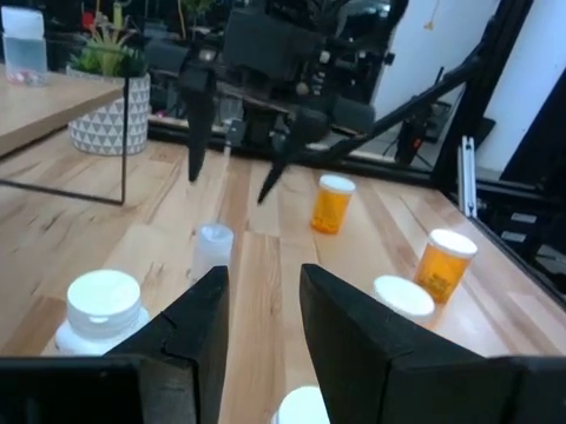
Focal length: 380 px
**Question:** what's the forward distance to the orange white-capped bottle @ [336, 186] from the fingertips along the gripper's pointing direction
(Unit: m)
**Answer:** About 0.359m, forward only.

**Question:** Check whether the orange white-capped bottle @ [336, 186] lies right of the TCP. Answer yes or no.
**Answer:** yes

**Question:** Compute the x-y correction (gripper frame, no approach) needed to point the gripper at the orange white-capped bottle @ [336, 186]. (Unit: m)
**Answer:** Go 0.121m right and 0.071m down.

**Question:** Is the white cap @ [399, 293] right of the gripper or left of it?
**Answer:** The answer is right.

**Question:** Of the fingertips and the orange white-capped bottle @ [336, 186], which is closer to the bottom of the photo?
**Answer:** The fingertips are nearer the bottom of the photo than the orange white-capped bottle @ [336, 186].

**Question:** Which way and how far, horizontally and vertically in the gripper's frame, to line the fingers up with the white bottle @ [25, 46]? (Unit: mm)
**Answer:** Shift 190mm left and 83mm up.

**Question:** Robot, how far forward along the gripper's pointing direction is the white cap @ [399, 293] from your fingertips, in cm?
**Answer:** I'd say 14.8cm.

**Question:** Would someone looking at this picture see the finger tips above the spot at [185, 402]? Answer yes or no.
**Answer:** Yes.

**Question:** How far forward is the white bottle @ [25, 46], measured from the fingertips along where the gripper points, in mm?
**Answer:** 267mm along the approach axis.

